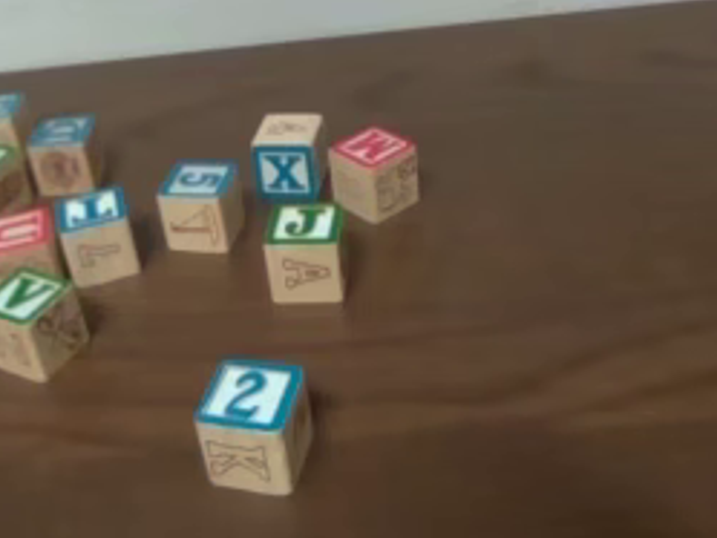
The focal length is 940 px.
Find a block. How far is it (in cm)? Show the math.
Location: (257, 407)
Opposite edges: (254, 361), (254, 490)
Size in pixels = 490 - 361 = 129 px
Physical size ≈ 4.2 cm
Distance = focal length × physical size / size in pixels = 940 × 4.2 / 129 = 30.6 cm
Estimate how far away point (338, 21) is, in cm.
61.2
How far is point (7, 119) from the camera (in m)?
0.509
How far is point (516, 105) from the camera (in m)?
0.506
